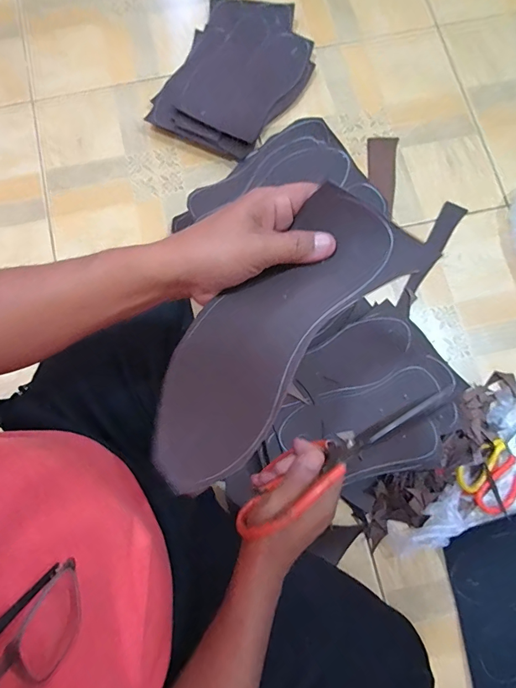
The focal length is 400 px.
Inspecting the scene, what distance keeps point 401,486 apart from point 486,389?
8.56 inches

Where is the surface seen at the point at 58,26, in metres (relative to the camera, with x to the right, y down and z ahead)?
(-0.395, -0.624, 0.765)

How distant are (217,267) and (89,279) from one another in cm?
10.1

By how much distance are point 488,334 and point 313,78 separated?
563 mm

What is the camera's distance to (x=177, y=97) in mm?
717

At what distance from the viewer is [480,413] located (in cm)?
65.0

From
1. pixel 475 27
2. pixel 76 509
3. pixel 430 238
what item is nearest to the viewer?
pixel 76 509

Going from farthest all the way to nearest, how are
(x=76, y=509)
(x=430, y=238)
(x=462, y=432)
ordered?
(x=430, y=238) → (x=462, y=432) → (x=76, y=509)

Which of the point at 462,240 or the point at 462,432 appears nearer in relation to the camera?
the point at 462,432

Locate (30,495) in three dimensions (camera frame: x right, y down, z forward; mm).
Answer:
(-156, 104, 261)

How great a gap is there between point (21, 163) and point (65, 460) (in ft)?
2.04

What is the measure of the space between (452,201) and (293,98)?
1.129 ft

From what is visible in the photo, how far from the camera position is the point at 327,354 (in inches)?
25.52

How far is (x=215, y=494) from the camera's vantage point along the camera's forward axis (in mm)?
595

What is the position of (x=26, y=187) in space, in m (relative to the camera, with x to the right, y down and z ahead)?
(-0.411, -0.278, 0.681)

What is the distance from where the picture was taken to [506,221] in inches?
29.12

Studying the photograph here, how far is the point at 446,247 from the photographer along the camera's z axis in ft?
2.38

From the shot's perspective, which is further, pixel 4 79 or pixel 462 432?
pixel 4 79

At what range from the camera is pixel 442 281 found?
71.3cm

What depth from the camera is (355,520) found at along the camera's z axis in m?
0.61

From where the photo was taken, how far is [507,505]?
0.63m

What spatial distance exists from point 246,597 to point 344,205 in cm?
33.2

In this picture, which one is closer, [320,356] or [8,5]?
[320,356]
